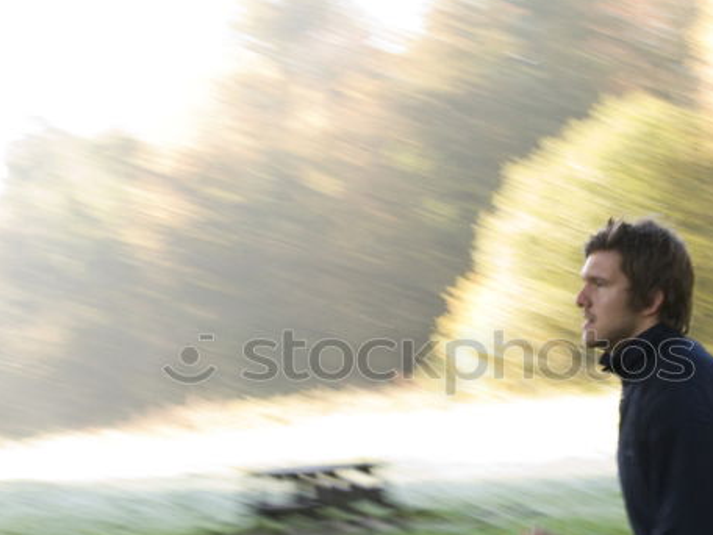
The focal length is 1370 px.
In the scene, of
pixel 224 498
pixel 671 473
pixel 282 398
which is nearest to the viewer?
pixel 671 473

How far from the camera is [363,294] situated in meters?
36.4

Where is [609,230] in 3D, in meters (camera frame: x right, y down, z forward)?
(0.61, -0.09, 3.28)

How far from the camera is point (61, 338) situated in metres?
42.6

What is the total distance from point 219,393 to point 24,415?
8274 mm

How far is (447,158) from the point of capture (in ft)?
116

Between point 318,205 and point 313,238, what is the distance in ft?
3.02

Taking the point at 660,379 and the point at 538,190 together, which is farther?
the point at 538,190

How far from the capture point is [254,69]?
4091cm

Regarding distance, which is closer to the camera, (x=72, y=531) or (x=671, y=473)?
(x=671, y=473)

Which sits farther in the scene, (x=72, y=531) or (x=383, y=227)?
(x=383, y=227)

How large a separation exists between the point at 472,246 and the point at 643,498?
103ft

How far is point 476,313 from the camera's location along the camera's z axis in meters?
25.3

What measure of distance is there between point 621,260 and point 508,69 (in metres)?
32.9

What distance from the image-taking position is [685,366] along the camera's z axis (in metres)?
2.95

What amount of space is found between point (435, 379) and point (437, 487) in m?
15.9

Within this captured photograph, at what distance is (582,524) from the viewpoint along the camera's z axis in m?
10.1

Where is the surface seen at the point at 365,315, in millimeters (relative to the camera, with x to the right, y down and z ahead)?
(232, 1263, 36257)

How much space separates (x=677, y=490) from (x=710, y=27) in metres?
26.0

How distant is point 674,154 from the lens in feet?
76.1

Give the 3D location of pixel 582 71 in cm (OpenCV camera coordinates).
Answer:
(568, -492, 3459)

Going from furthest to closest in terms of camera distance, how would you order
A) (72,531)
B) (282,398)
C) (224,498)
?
(282,398) > (224,498) > (72,531)

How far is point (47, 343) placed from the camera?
4284cm
